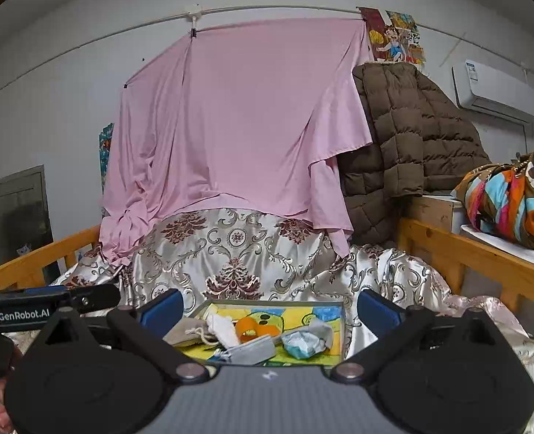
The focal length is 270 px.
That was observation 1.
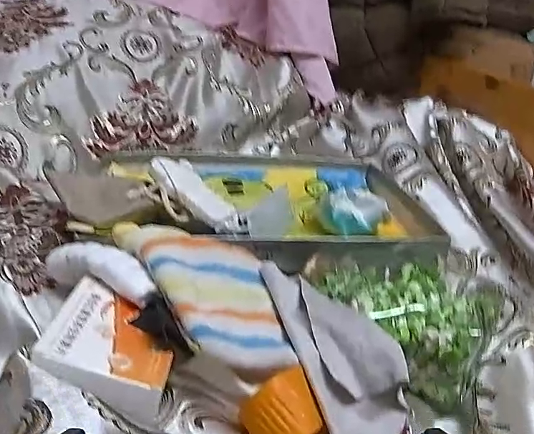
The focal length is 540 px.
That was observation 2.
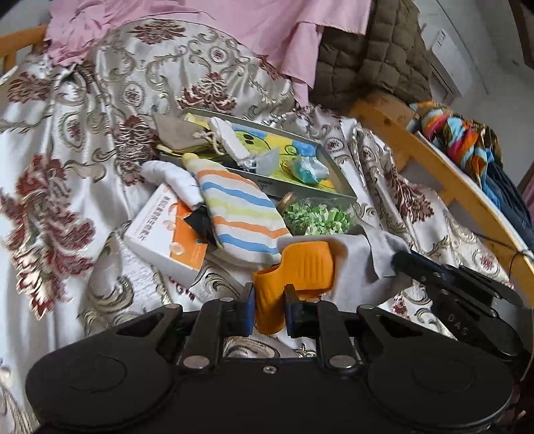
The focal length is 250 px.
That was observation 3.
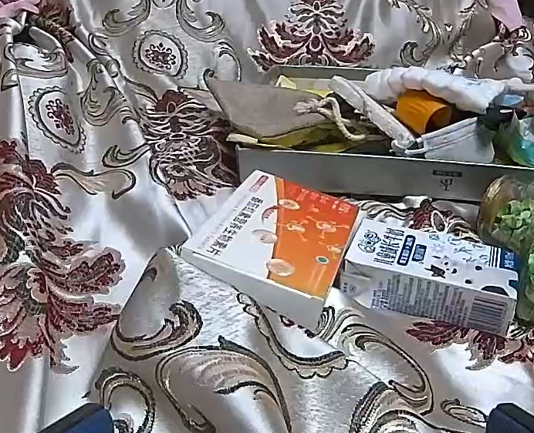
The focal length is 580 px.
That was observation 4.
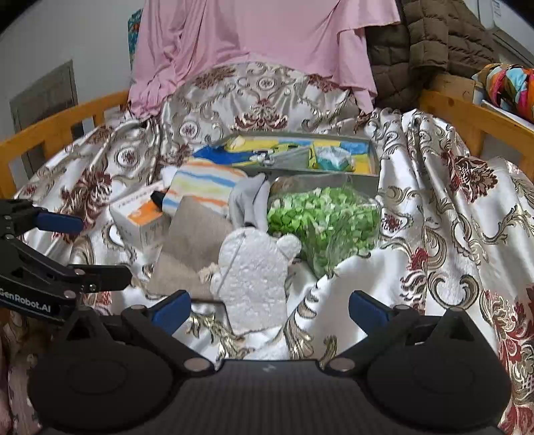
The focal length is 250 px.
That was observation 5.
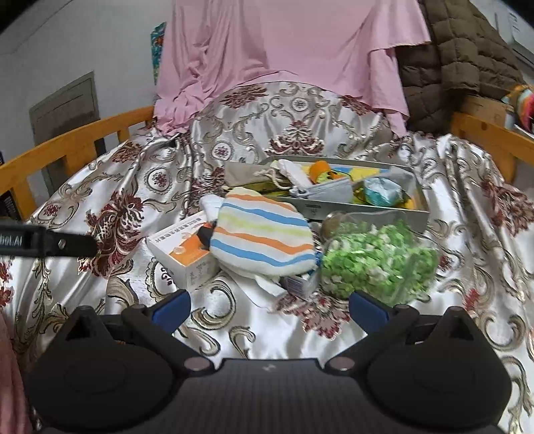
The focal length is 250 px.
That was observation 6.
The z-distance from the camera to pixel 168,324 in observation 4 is twenty-four centimetres.
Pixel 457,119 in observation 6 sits fifty-four centimetres from the camera.
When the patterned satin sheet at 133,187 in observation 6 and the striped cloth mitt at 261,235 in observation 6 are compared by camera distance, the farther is the patterned satin sheet.
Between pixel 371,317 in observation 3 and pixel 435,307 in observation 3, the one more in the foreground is pixel 371,317 in observation 3.
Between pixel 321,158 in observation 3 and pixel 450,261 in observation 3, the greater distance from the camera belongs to pixel 321,158 in observation 3.
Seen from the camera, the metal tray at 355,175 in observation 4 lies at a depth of forty-four centimetres.
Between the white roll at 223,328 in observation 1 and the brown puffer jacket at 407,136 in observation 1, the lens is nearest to the white roll.
